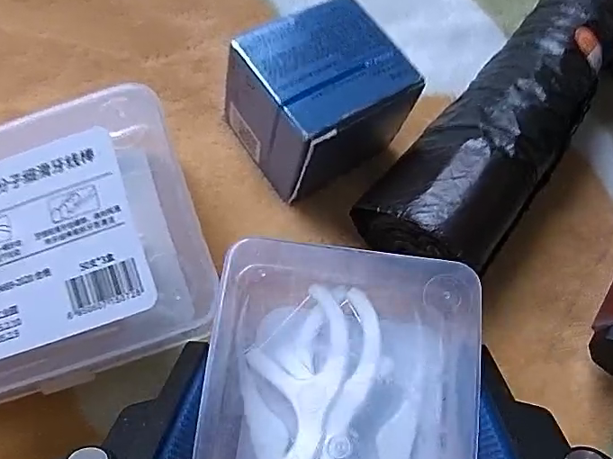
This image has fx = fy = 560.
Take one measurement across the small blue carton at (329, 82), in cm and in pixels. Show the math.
Real size: about 4.8 cm
Edge pixels: (237, 139), (393, 43)
Size in the image = sqrt((393 - 237)^2 + (139 - 43)^2) = 183 px
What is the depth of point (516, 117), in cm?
13.6
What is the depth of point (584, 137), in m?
0.169
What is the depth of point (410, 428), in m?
0.097
